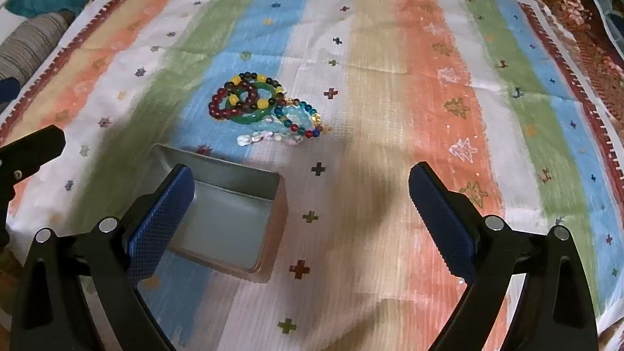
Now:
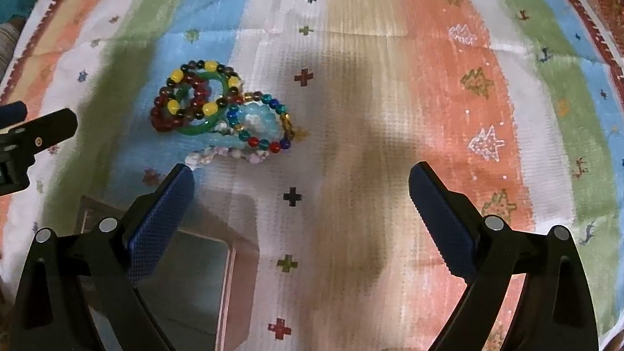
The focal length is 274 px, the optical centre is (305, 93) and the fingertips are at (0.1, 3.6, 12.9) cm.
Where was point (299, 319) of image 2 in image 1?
[317, 258]
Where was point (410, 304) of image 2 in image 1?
[404, 258]
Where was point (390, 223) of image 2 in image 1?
[389, 192]
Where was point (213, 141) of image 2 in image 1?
[261, 127]
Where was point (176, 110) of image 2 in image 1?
[235, 102]
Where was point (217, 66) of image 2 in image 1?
[266, 79]
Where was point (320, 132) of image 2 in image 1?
[341, 128]
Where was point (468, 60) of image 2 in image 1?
[451, 92]
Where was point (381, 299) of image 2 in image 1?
[381, 250]
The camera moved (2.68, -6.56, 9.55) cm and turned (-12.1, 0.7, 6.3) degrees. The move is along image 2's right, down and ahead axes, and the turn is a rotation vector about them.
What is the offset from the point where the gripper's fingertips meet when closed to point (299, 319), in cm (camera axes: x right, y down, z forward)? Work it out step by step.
Match in image 1: (317, 258)
Lens distortion: too large to triangulate
Depth ≈ 15.5 cm
Right of the camera ≈ -0.5 cm
Down from the camera ≈ 17.0 cm
From the fingertips = (right, down, depth) - fingertips = (-0.5, 17.0, 15.5) - (0.1, 3.6, 12.9) = (-0.6, 13.4, 2.6) cm
Between the fingers? no
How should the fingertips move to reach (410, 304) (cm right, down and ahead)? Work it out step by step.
Match in image 1: (404, 258)
Lens distortion: too large to triangulate
Depth ≈ 15.4 cm
Right of the camera ≈ 8.1 cm
Down from the camera ≈ 16.3 cm
From the fingertips = (right, down, depth) - fingertips = (8.1, 16.3, 15.4) - (0.1, 3.6, 12.9) = (8.0, 12.7, 2.5) cm
Between the fingers? no
